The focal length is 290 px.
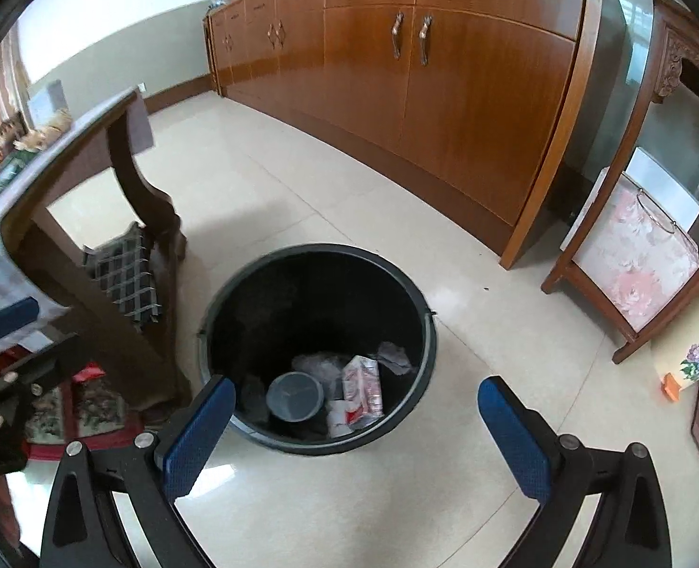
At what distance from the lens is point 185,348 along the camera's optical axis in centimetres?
51.9

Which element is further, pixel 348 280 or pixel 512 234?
pixel 512 234

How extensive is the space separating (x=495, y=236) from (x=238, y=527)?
31.95 inches

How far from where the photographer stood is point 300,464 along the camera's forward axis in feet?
1.300

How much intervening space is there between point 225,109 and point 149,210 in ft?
4.594

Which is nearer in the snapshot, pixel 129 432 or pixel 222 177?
pixel 129 432

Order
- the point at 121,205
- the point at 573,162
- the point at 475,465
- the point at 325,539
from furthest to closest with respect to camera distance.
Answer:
the point at 121,205 > the point at 573,162 > the point at 475,465 > the point at 325,539

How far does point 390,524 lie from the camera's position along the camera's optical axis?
0.332m

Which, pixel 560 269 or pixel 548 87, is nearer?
pixel 548 87

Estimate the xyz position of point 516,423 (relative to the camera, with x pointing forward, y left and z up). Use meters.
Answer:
(0.072, -0.052, -0.043)

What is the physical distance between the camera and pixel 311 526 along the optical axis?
33.0 centimetres

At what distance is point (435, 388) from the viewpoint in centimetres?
47.6

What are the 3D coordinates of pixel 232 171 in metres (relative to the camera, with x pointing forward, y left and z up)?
(0.949, 0.426, 0.412)

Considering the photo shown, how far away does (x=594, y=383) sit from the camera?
0.450 metres

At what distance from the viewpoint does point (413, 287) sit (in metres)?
0.311

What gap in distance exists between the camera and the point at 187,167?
1008 mm

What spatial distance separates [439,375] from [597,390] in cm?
39.4

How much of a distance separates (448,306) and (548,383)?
27.6cm

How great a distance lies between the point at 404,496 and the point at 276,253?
405 mm

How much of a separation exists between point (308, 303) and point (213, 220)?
0.535 meters

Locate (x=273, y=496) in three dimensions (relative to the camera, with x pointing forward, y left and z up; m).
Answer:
(0.360, 0.123, -0.334)

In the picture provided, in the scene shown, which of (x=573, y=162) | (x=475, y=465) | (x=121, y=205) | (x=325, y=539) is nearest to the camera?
(x=325, y=539)

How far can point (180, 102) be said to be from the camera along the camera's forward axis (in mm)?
1915
